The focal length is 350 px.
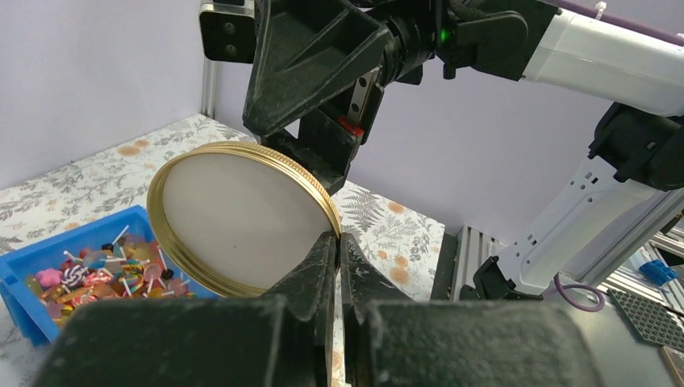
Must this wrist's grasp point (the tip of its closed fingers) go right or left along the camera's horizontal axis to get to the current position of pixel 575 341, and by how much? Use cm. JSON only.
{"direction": "right", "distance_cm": 2.4}

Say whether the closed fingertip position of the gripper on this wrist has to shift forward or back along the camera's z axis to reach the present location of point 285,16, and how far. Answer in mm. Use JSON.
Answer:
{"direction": "forward", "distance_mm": 28}

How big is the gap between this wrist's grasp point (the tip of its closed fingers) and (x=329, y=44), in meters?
0.096

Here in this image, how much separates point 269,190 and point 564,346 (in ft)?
0.385

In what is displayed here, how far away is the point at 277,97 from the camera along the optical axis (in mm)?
148

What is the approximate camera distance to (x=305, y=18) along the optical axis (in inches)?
7.06

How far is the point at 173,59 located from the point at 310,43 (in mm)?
737

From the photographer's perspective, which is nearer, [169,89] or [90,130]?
[90,130]

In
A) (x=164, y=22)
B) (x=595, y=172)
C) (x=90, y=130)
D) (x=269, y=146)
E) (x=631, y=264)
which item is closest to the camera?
(x=269, y=146)

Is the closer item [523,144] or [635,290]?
[523,144]

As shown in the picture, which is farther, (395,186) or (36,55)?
(395,186)

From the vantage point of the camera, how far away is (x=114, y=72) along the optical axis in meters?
0.641

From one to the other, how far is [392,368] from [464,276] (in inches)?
28.41

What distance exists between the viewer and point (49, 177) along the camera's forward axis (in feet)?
1.960

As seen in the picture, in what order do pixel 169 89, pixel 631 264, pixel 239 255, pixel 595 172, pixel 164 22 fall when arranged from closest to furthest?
pixel 239 255
pixel 595 172
pixel 164 22
pixel 169 89
pixel 631 264

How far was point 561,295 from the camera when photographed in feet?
2.344

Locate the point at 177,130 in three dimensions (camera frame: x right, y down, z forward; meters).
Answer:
(-0.402, -0.162, 0.831)

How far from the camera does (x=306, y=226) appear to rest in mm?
143

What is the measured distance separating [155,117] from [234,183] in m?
0.781

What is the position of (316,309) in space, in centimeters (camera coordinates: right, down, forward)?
(-0.5, 2.2, 6.9)

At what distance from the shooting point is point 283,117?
14.5 centimetres

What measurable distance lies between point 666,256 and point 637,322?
0.395 m

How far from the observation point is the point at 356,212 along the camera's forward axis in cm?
76.6

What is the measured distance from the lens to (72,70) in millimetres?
570

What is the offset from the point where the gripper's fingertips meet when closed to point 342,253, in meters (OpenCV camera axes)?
(0.002, 0.000, -0.032)

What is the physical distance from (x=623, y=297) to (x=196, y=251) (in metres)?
0.939

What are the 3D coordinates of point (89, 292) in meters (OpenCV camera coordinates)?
(-0.290, 0.108, 0.391)
